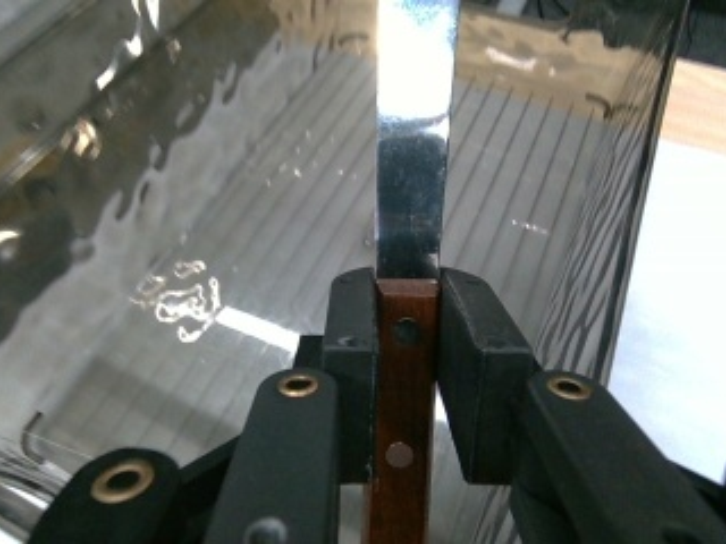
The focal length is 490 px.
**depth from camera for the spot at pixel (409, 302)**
90 millimeters

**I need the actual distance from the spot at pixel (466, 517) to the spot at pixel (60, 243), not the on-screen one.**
183 millimeters

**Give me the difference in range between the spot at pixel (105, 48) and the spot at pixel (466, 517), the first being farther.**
29 millimeters

